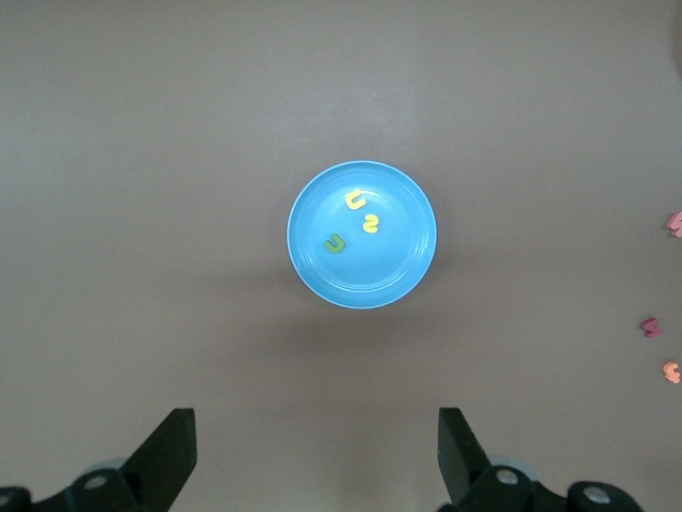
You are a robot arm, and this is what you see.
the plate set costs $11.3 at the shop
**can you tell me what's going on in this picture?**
a robot gripper is over a plain greyish surface with a round blue plate holding a few small colourful letter or number shapes, and more shapes lie off to the right.

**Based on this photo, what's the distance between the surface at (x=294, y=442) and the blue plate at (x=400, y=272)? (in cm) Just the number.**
30.9

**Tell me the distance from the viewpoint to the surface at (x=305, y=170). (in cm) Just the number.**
55.3

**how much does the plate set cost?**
$11.3

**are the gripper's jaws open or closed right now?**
open, spread wide apart

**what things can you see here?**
a blue plate, small yellow, green, pink and orange letter or number shapes, and two black gripper fingers.

